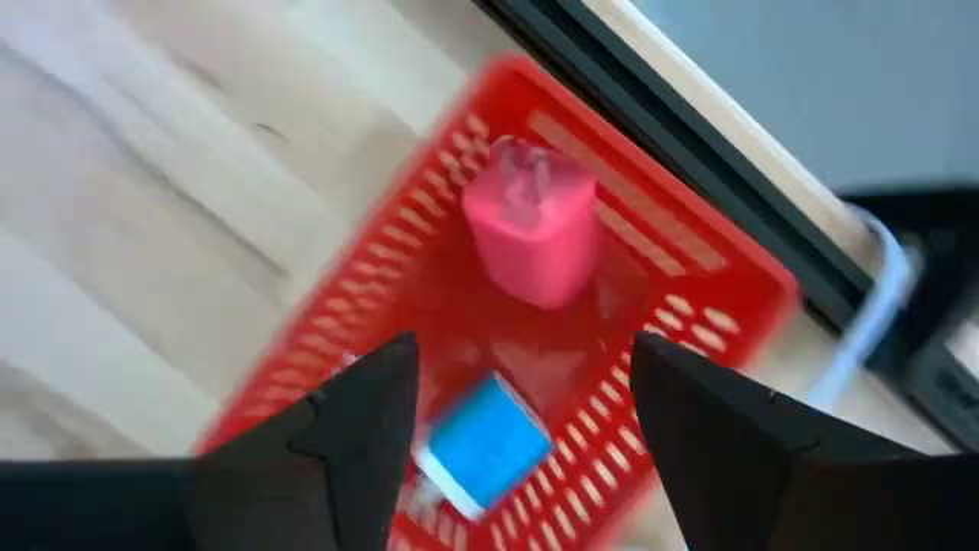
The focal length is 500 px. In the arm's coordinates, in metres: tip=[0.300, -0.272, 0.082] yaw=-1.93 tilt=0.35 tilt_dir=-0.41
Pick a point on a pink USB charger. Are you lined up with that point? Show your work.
Pink USB charger: pixel (528, 198)
Where the gripper would land: (509, 315)
Offset right in the image ≈ 0.003 m
Offset up in the image ≈ 0.041 m
Image right, in the arm's axes = (cos(yaw), sin(yaw)) = (cos(-1.93), sin(-1.93)) = (-0.352, -0.936)
Image up, in the arm's axes = (-sin(yaw), cos(yaw)) = (0.936, -0.352)
Move = offset right × image right + offset up × image up = 0.003 × (-0.352, -0.936) + 0.041 × (0.936, -0.352) = (0.037, -0.017) m
Goal = tip + move = (0.300, -0.272) + (0.037, -0.017) = (0.337, -0.289) m
Length of the move = √(0.037² + (-0.017)²) = 0.041 m
Lined up (within 0.02 m)? 0.041 ≥ 0.02, so no
